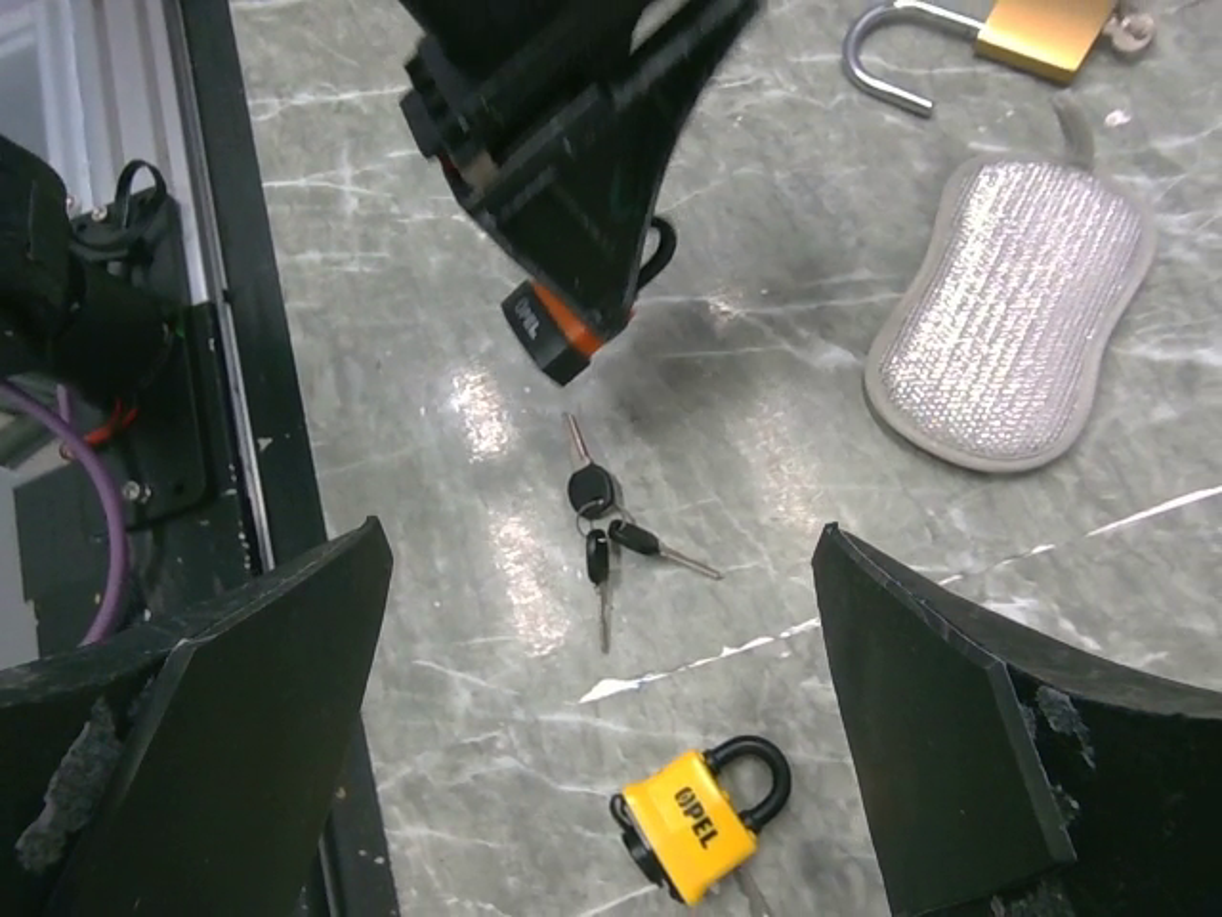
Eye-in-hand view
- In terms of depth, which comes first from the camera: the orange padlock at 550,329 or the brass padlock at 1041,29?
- the orange padlock
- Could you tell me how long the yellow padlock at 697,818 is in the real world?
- approximately 71 mm
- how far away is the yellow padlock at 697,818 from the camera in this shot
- approximately 287 mm
